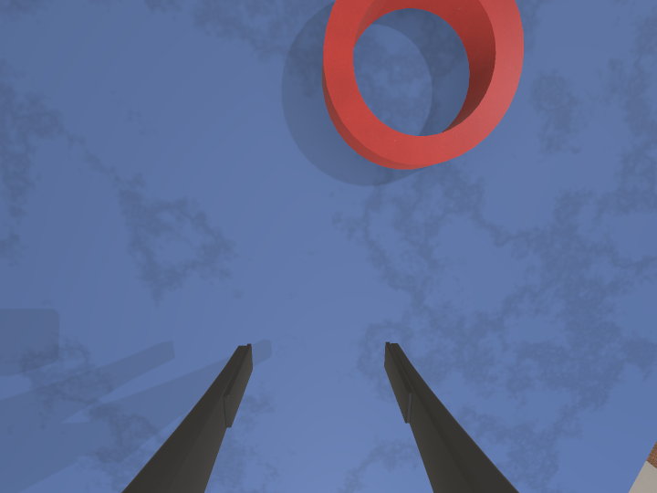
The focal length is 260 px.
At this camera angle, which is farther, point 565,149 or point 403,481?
point 403,481

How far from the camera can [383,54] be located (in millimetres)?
158

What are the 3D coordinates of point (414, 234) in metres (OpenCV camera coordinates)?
(0.059, -0.008, 0.179)

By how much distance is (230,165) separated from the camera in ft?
0.542

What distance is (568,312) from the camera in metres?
0.197

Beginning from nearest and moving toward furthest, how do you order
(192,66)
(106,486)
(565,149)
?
(192,66)
(565,149)
(106,486)

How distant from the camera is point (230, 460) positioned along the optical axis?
20.4 centimetres

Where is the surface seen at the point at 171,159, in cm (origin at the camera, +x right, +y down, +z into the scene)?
(-9.7, -5.4, 16.3)

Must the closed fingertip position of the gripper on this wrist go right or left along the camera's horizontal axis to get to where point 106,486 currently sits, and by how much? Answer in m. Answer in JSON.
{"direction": "left", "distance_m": 0.166}

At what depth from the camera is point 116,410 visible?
19.1 centimetres

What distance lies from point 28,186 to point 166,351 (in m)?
0.132

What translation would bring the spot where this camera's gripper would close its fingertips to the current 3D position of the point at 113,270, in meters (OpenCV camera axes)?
(-0.136, -0.034, 0.053)

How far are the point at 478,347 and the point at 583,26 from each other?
0.713ft

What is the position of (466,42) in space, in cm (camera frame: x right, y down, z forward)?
(8.2, -12.1, 15.7)

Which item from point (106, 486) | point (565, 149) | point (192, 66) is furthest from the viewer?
point (106, 486)

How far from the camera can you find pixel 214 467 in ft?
0.671

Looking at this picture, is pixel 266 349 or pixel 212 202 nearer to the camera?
pixel 212 202

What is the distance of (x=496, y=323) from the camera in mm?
195

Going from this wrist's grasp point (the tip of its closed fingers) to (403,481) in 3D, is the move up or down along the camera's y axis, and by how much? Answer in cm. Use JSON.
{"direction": "down", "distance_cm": 14.3}

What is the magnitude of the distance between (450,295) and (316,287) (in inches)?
3.78

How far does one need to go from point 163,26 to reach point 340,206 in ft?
0.470

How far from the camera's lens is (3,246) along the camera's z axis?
0.547ft

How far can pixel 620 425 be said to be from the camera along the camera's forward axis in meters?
0.218

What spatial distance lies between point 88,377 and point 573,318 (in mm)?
354

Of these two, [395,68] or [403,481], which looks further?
[403,481]

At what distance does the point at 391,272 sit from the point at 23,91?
245 millimetres

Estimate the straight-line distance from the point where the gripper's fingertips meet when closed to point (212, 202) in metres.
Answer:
0.115
